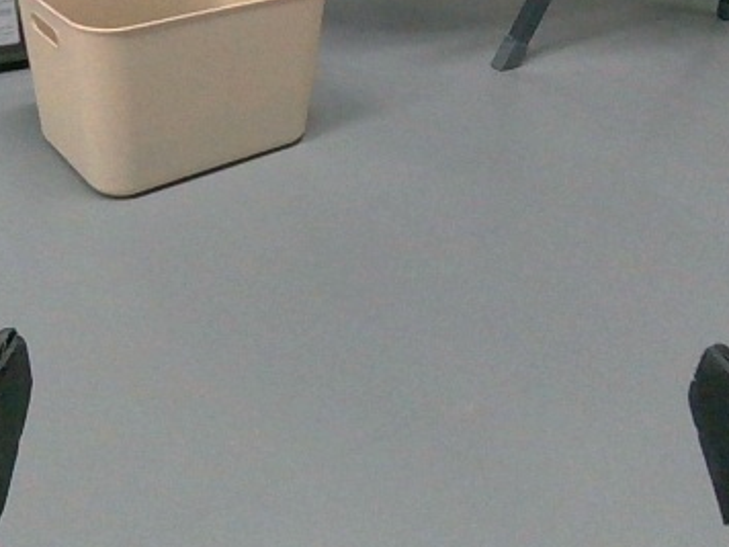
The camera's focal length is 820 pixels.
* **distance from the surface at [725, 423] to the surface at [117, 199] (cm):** 102.3
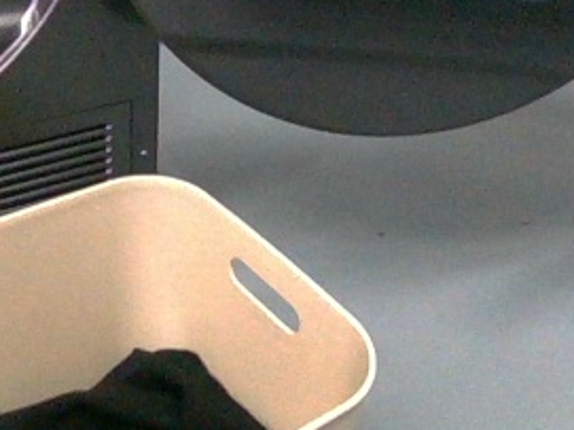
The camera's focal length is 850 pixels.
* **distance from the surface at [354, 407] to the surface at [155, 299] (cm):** 26.6
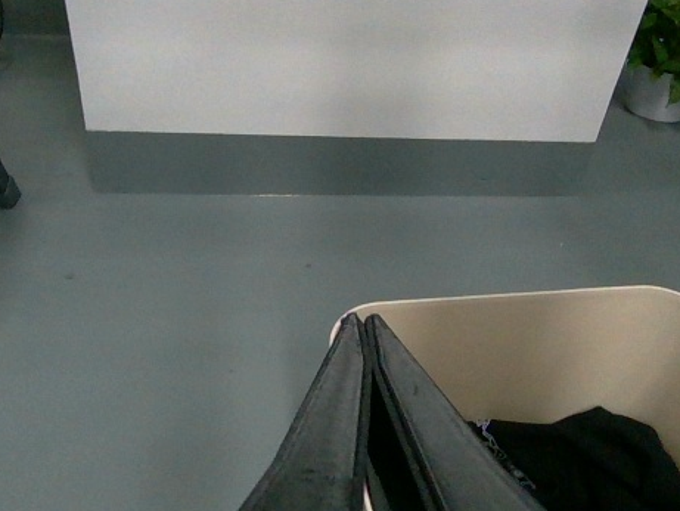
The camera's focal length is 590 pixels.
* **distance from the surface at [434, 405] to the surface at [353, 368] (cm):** 1.2
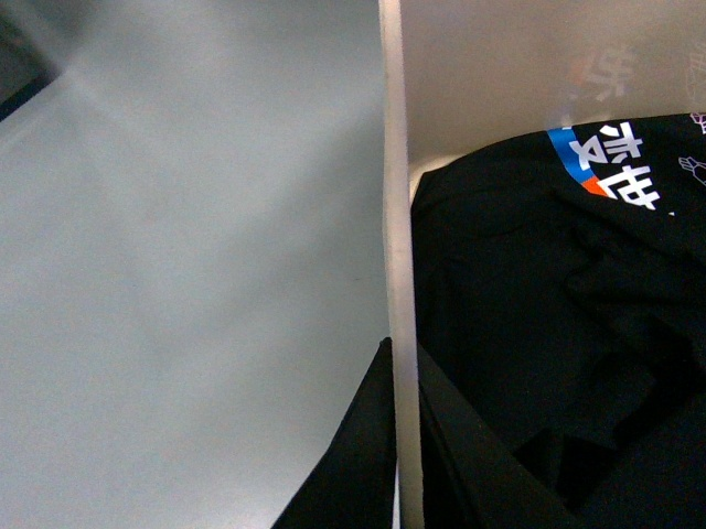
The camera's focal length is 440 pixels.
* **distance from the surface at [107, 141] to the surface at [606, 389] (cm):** 39.5
